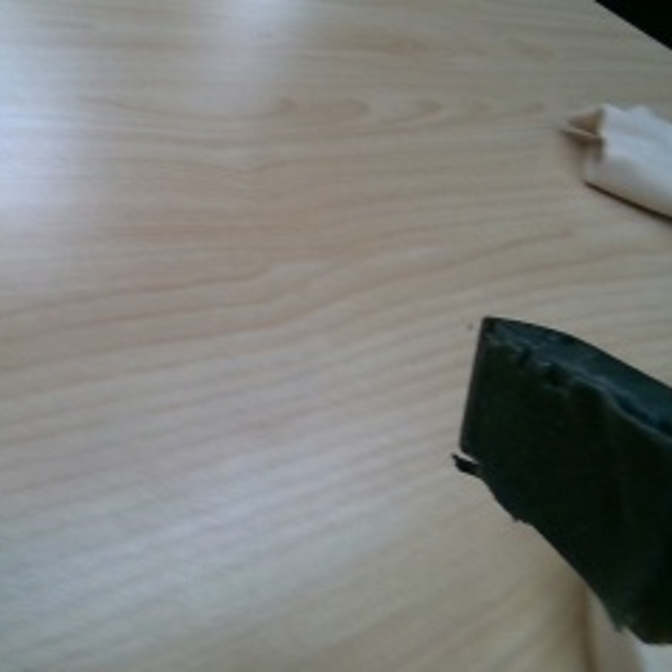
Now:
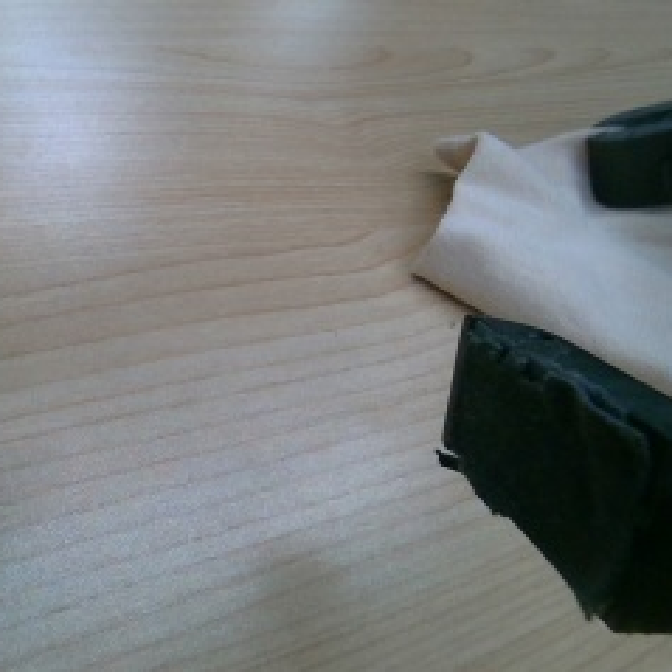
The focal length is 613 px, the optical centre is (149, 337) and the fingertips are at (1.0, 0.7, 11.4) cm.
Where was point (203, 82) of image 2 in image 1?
[121, 130]
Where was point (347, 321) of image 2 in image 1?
[244, 349]
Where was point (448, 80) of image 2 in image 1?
[345, 129]
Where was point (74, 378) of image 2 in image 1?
out of view
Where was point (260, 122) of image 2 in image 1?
[171, 167]
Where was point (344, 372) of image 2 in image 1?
[241, 395]
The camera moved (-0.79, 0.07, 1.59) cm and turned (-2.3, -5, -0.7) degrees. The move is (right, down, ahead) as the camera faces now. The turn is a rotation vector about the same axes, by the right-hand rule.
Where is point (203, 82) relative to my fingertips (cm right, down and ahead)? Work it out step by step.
Same point in image 1: (121, 130)
Lens distortion: small
Corrected for the turn = (121, 130) rotated by (2.3, 5, 0.7) degrees = (177, 102)
Shift in x = 177 - 203 = -26 px
Pixels from centre = 177 - 149 = 28 px
Depth = (focal length * move right - pixels from centre * move ahead) / shift = (613 * (-0.79) - 28 * 1.59) / (-26) = (-484.27 - 44.52) / (-26) = -528.79 / (-26) = 20.3 cm
Right of the camera = (x - centre x) * depth / focal length = (203 - 149) * 20.3 / 613 = 1.8 cm
Down from the camera = (y - centre y) * depth / focal length = (82 - 337) * 20.3 / 613 = -8.4 cm
From the fingertips = (right, down, depth) - fingertips = (1.8, -8.4, 20.3) - (1.0, 0.7, 11.4) = (0.8, -9.1, 8.9) cm
Would closing now pinch that exact spot? no
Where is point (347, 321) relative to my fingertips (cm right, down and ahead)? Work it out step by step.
Same point in image 1: (244, 349)
Lens distortion: small
Corrected for the turn = (244, 349) rotated by (2.3, 5, 0.7) degrees = (300, 326)
Shift in x = 300 - 347 = -47 px
Pixels from centre = 300 - 149 = 151 px
Depth = (focal length * move right - pixels from centre * move ahead) / shift = (613 * (-0.79) - 151 * 1.59) / (-47) = (-484.27 - 240.09) / (-47) = -724.36 / (-47) = 15.4 cm
Right of the camera = (x - centre x) * depth / focal length = (347 - 149) * 15.4 / 613 = 5.0 cm
Down from the camera = (y - centre y) * depth / focal length = (321 - 337) * 15.4 / 613 = -0.4 cm
From the fingertips = (right, down, depth) - fingertips = (5.0, -0.4, 15.4) - (1.0, 0.7, 11.4) = (4.0, -1.1, 4.0) cm
Would closing now pinch that exact spot? no
